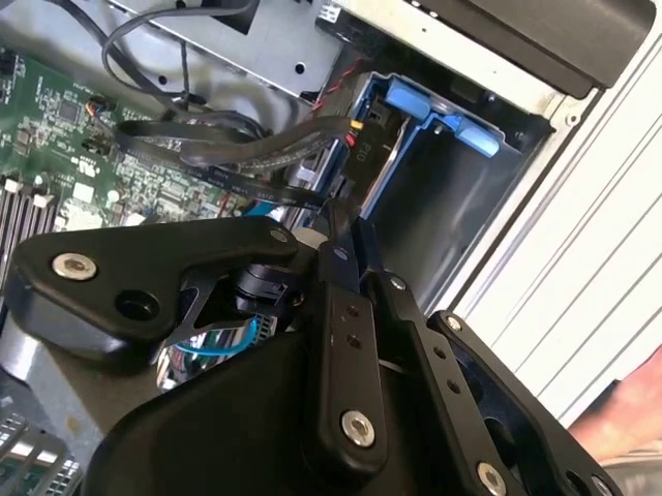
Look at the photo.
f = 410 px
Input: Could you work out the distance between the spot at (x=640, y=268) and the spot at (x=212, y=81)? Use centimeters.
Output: Between the spot at (x=640, y=268) and the spot at (x=212, y=81), the distance is 37.8 centimetres.
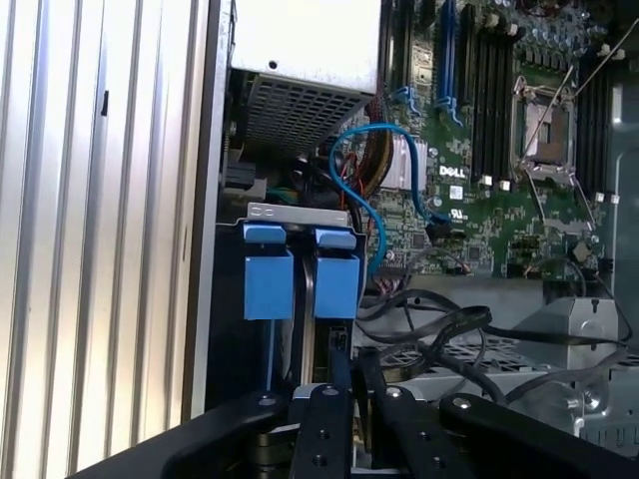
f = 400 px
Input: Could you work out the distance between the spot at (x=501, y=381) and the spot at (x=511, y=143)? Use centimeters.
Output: Between the spot at (x=501, y=381) and the spot at (x=511, y=143), the distance is 22.0 centimetres.
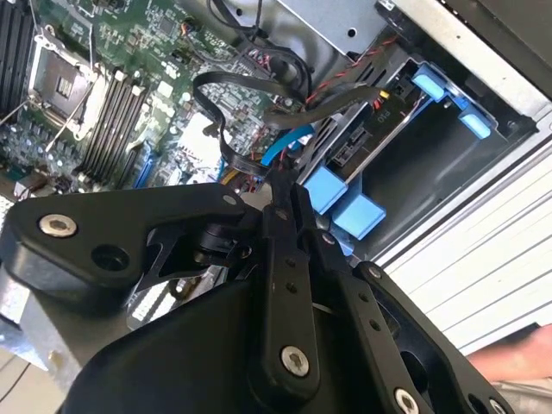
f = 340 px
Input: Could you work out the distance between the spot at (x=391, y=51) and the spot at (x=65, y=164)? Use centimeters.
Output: Between the spot at (x=391, y=51) and the spot at (x=65, y=164), the distance is 39.0 centimetres.
